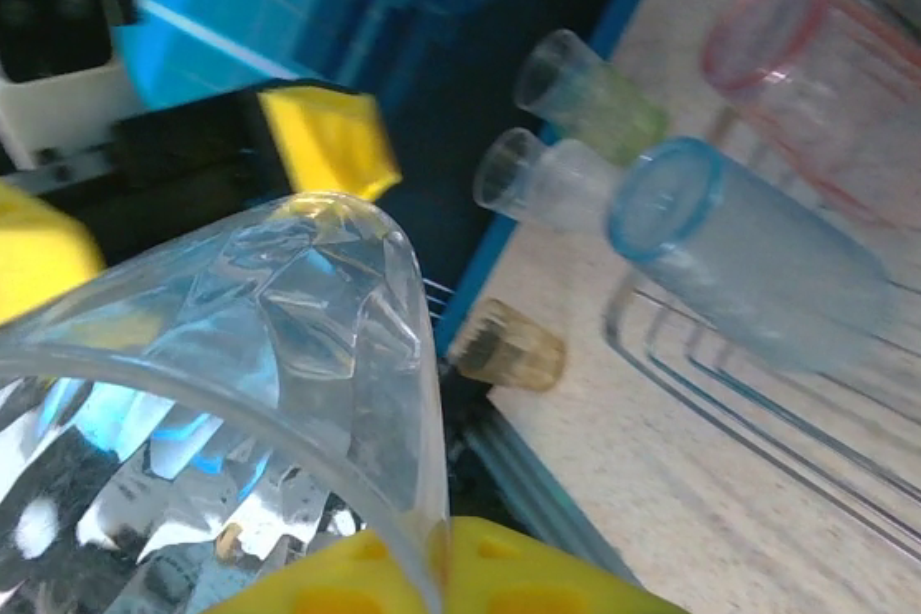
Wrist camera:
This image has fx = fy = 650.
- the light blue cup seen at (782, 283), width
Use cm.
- 7.1 centimeters.
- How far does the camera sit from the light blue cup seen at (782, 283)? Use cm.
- 32.3 centimeters.
